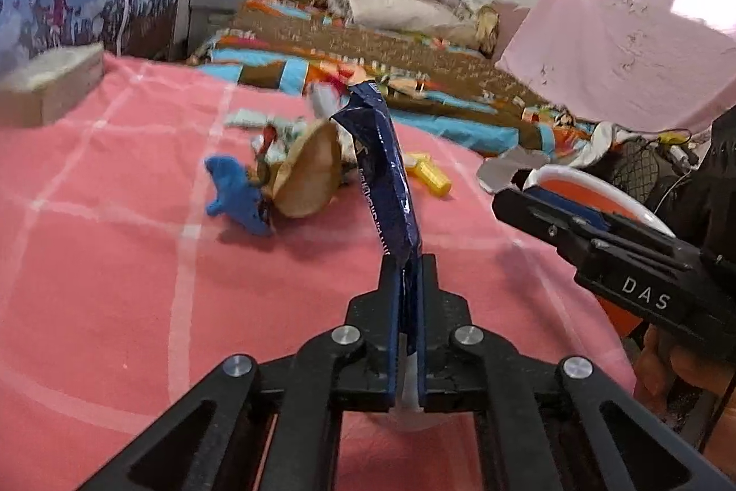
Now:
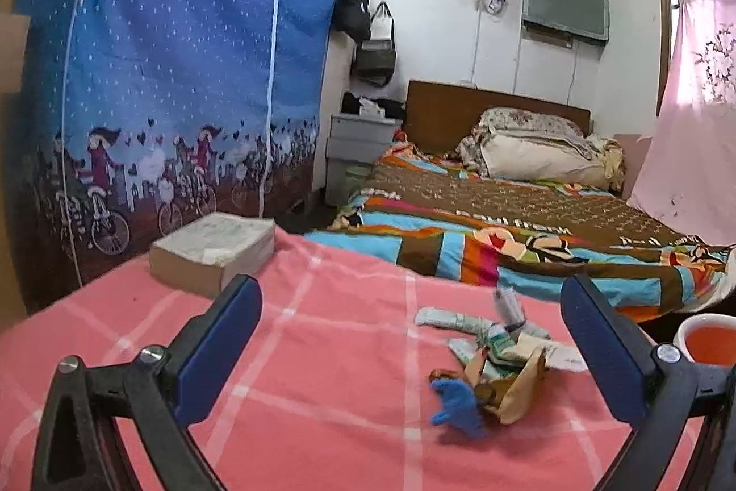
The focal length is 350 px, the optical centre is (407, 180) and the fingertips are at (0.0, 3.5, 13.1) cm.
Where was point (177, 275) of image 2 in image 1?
[6, 113]
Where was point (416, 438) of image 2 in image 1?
[196, 234]
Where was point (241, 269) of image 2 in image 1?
[62, 93]
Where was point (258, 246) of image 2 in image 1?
[83, 69]
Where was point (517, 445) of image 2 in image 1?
[308, 247]
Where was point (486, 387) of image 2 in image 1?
[264, 168]
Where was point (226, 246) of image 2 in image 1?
[50, 72]
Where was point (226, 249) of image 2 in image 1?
[49, 73]
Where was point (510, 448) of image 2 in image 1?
[299, 250]
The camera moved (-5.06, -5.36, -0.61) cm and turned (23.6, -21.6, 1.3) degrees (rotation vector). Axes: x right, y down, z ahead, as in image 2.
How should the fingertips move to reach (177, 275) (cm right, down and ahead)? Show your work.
Match in image 1: (6, 113)
Lens distortion: too large to triangulate
Estimated depth ≈ 25.7 cm
Right of the camera ≈ -20.7 cm
Down from the camera ≈ 8.6 cm
Offset = (right, down, depth) − fingertips = (-20.7, 8.6, 25.7) − (0.0, 3.5, 13.1) = (-20.7, 5.1, 12.6) cm
Between the fingers? no
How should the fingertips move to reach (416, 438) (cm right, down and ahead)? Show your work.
Match in image 1: (196, 234)
Lens distortion: too large to triangulate
Estimated depth ≈ 15.9 cm
Right of the camera ≈ 0.6 cm
Down from the camera ≈ 14.6 cm
Offset = (right, down, depth) − fingertips = (0.6, 14.6, 15.9) − (0.0, 3.5, 13.1) = (0.6, 11.1, 2.8) cm
Between the fingers? no
